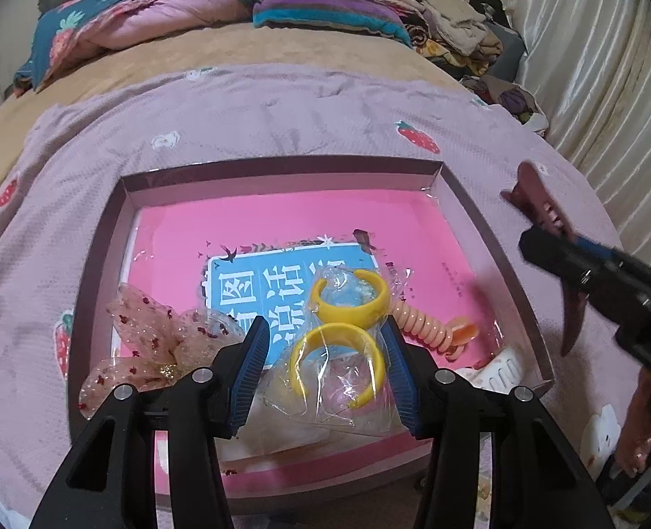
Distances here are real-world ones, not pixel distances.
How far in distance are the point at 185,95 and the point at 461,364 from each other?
45.1 centimetres

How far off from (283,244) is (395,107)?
30.9cm

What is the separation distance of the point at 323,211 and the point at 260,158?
6.8 cm

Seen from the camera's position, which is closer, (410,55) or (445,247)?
(445,247)

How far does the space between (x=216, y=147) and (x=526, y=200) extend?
0.880 feet

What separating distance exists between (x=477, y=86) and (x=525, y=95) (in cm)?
29.5

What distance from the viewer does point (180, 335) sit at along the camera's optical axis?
129 mm

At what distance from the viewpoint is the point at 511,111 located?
1033mm

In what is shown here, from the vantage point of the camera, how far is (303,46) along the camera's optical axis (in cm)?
54.3

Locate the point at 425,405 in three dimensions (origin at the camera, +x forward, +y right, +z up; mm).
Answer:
(67, 28, -40)

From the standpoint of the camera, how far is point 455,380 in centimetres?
7.2

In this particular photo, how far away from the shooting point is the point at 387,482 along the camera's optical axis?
0.10 m

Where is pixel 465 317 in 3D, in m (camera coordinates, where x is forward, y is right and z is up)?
(0.193, 0.108, -0.042)

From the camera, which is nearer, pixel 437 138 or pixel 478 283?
pixel 478 283

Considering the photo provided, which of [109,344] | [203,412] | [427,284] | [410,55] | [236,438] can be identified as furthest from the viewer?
[410,55]

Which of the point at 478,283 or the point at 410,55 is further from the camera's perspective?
the point at 410,55

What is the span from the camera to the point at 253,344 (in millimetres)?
98

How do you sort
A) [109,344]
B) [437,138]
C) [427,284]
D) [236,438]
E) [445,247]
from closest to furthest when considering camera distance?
[236,438]
[109,344]
[427,284]
[445,247]
[437,138]

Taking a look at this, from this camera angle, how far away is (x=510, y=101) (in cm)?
102.3

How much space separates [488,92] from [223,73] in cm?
140.2

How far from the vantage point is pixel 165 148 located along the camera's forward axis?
237 mm

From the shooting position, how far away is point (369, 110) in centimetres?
34.3

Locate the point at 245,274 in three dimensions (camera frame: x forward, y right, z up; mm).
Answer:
(185, -55, -7)
